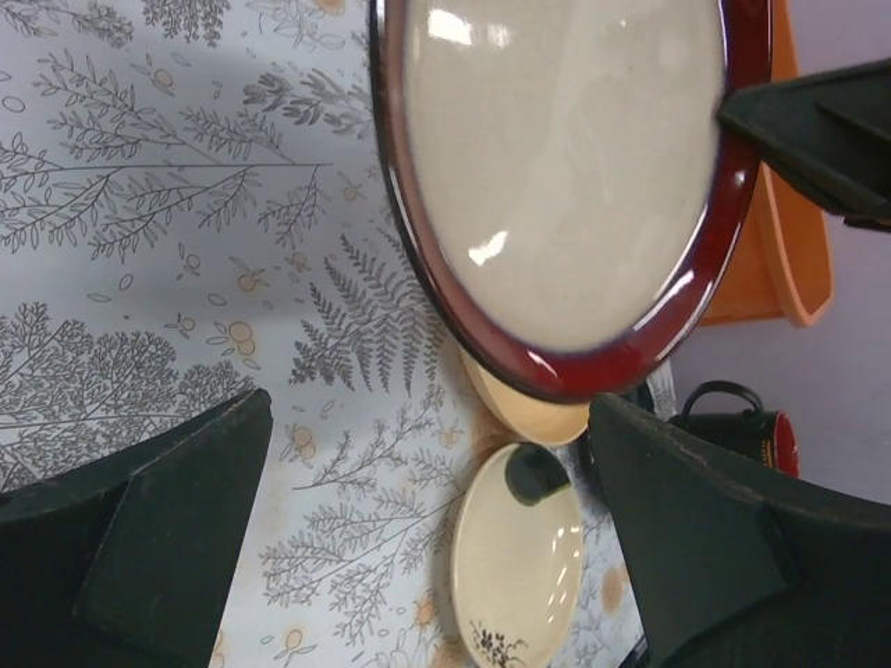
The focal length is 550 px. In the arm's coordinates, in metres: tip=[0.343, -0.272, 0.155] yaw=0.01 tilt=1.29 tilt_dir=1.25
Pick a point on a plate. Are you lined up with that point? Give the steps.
Plate: at (518, 543)
Going straight down, the gripper lands at: (200, 432)
Offset right in the picture ≈ 0.235 m
Offset up in the picture ≈ -0.060 m
Picture right, in the arm's axes = (cos(yaw), sin(yaw)) = (cos(0.01), sin(0.01)) = (1.000, 0.010)
Picture up, in the arm's axes = (-sin(yaw), cos(yaw)) = (-0.010, 1.000)
Move = offset right * picture right + offset up * picture up = 0.235 * (1.000, 0.010) + (-0.060) * (-0.010, 1.000) = (0.236, -0.058) m
Goal = tip + move = (0.343, -0.272) + (0.236, -0.058) = (0.579, -0.330) m
Distance to move = sqrt(0.236^2 + (-0.058)^2) = 0.243 m
Lined up (within 0.02 m)? 0.243 >= 0.02, so no
